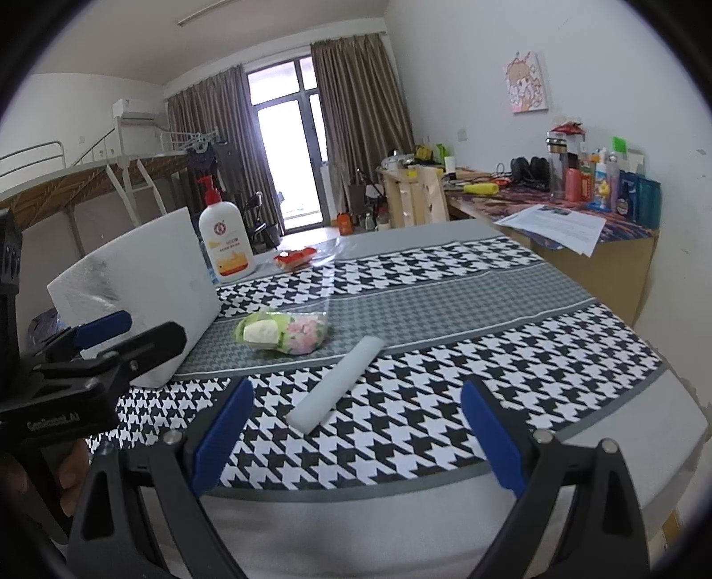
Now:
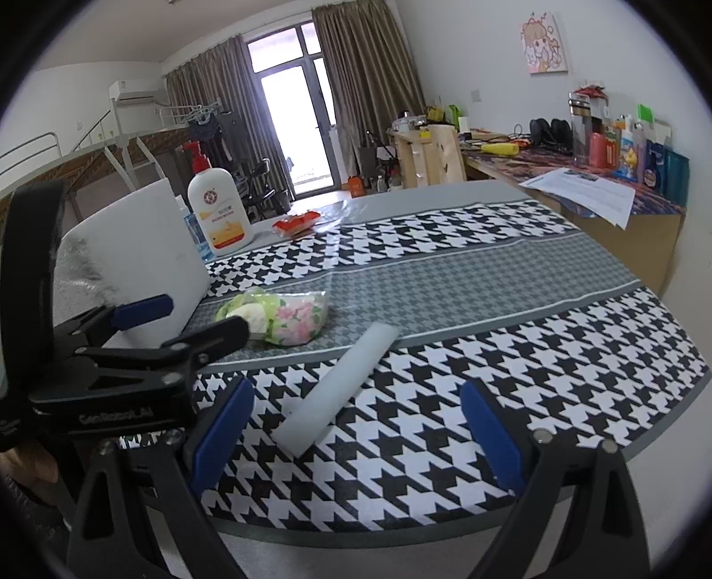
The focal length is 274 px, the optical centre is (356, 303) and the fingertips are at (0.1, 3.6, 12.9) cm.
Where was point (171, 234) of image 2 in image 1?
[189, 260]
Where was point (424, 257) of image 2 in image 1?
[405, 288]
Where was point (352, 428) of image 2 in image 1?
[349, 411]
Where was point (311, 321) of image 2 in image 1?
[315, 335]
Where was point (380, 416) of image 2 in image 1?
[371, 402]
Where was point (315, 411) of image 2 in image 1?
[319, 401]
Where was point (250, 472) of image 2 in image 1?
[266, 449]
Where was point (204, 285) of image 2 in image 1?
[214, 307]
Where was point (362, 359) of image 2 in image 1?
[355, 363]
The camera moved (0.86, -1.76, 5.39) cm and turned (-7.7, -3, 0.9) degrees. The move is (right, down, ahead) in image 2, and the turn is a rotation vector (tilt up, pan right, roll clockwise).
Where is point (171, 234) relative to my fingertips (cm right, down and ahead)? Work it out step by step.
Same point in image 1: (189, 260)
Lens distortion: too large to triangulate
Estimated depth ≈ 24.9 cm
Right of the camera ≈ -20.8 cm
Down from the camera ≈ -7.7 cm
Offset = (right, down, depth) - fingertips = (-20.8, -7.7, 24.9) - (0.1, 3.6, 12.9) = (-20.9, -11.3, 12.0) cm
Between the fingers? no
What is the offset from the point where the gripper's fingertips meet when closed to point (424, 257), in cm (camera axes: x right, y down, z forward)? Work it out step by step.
Same point in image 1: (405, 288)
Lens distortion: small
Corrected for the turn = (405, 288) rotated by (7.7, 3, -0.9) degrees = (420, 249)
Shift in y = 249 - 257 = -8 px, too small to triangulate
Estimated depth ≈ 26.9 cm
Right of the camera = (x - centre x) · depth / focal length = (424 - 356) · 26.9 / 274 = 6.7 cm
Down from the camera = (y - centre y) · depth / focal length = (257 - 303) · 26.9 / 274 = -4.5 cm
Offset = (right, down, depth) - fingertips = (6.7, -4.5, 26.9) - (0.1, 3.6, 12.9) = (6.6, -8.1, 14.0) cm
Between the fingers? no
